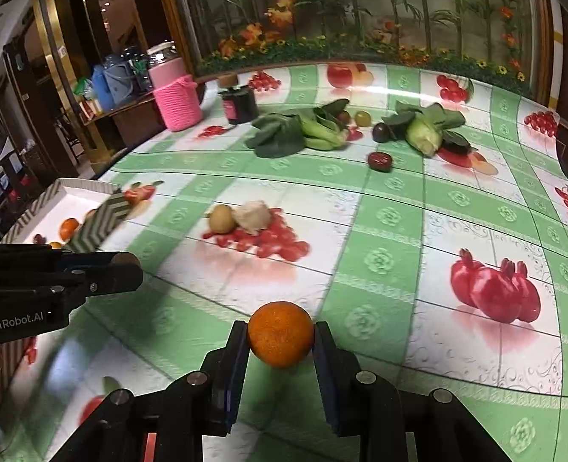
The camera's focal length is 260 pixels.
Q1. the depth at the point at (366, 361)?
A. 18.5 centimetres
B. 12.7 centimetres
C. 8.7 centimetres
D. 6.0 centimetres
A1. B. 12.7 centimetres

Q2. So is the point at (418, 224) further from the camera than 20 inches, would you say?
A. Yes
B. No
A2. B. No

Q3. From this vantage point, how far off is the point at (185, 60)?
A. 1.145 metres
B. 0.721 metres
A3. A. 1.145 metres

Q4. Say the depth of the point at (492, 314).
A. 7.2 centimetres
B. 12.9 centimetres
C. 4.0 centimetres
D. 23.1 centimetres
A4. B. 12.9 centimetres

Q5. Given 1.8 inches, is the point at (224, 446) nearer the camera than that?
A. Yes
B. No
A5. B. No

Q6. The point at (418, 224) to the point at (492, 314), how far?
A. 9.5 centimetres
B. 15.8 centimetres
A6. A. 9.5 centimetres

